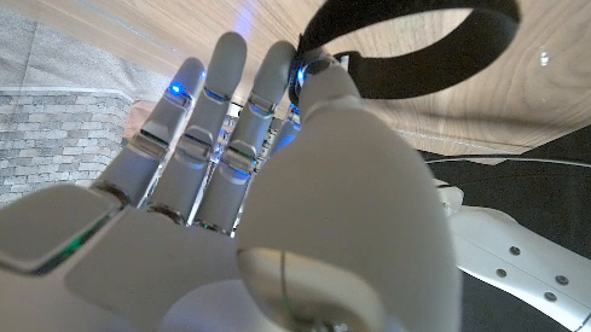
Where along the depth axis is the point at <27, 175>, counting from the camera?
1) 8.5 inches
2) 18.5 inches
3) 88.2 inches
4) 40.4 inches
2
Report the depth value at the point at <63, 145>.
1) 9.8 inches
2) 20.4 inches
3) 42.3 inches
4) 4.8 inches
2
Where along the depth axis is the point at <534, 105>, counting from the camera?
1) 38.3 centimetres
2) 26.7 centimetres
2
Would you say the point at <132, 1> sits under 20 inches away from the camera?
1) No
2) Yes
2
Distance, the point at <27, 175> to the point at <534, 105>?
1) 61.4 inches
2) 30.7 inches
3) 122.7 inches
2
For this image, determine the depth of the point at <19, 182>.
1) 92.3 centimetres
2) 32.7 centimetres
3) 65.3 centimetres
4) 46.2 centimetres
4
